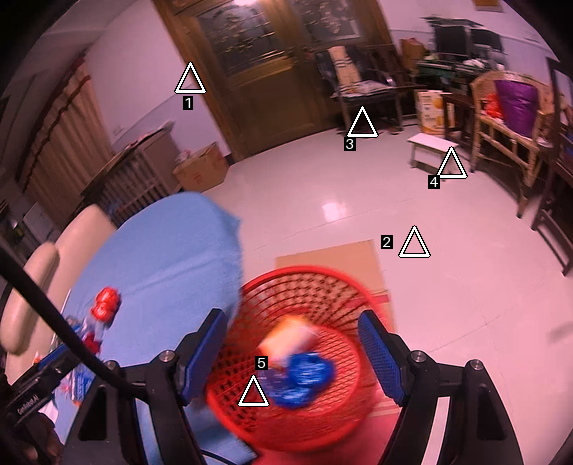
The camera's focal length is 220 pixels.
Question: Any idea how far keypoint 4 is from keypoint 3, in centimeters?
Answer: 138.9 cm

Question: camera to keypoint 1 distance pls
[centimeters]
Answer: 161.4 cm

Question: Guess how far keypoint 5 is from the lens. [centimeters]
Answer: 27.3 cm

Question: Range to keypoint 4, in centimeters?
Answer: 106.1 cm

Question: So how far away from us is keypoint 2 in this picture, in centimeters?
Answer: 92.2 cm

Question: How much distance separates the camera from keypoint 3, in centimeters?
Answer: 208.6 cm

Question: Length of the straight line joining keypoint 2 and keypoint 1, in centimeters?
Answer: 254.1 cm

